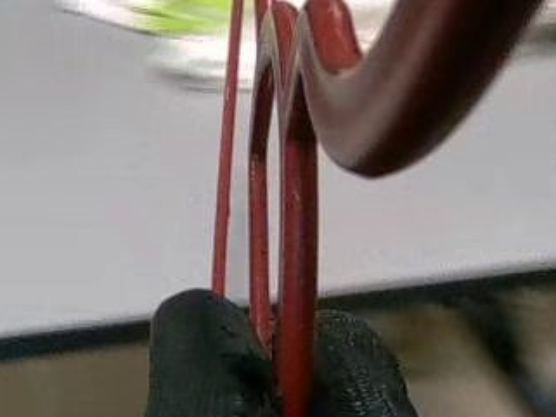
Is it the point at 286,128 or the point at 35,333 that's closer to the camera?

The point at 286,128

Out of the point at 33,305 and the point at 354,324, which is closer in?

The point at 354,324

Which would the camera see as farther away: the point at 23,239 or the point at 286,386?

The point at 23,239

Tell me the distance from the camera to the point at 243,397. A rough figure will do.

6 centimetres

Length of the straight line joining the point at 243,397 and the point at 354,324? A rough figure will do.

2 centimetres

